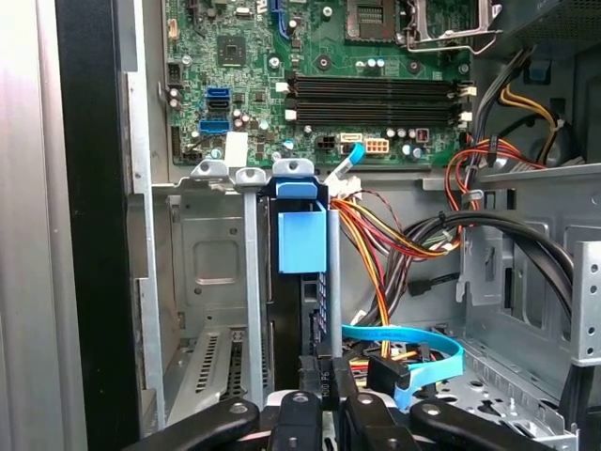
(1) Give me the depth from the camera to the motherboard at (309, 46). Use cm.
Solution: 29.1
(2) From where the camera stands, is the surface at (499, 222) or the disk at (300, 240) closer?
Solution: disk at (300, 240)
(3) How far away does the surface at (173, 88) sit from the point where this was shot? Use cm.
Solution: 27.6
